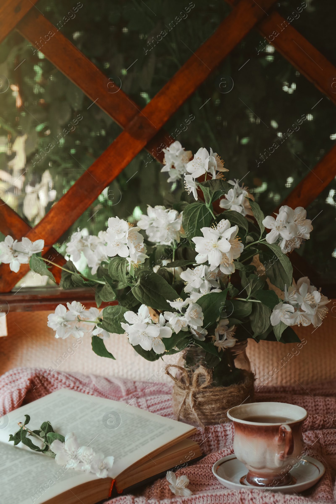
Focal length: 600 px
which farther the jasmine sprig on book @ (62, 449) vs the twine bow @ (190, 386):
The twine bow
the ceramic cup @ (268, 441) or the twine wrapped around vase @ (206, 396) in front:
The ceramic cup
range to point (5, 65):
122.6 cm
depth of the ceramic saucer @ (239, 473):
78.1 cm
